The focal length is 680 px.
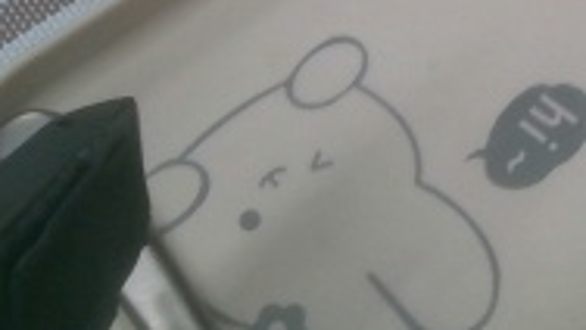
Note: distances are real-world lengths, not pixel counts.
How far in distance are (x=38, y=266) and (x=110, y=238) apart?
1.7 cm

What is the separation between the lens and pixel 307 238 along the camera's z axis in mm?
147

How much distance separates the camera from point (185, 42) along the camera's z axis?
16.0 centimetres

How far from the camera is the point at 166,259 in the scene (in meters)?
0.15

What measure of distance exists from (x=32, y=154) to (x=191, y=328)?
6.8cm

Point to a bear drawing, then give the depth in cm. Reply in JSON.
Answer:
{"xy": [344, 216], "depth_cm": 14.8}

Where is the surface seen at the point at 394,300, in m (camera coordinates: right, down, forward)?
(0.021, 0.028, 0.142)

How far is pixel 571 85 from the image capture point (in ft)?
0.51

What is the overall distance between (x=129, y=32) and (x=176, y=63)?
0.01m

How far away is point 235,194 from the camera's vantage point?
150 millimetres

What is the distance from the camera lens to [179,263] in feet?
0.48

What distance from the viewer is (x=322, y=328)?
0.14 metres

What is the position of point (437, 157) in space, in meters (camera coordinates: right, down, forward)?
(0.033, -0.002, 0.151)

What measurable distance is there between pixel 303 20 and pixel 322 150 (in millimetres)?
34

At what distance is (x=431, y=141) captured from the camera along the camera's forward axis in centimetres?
15.2
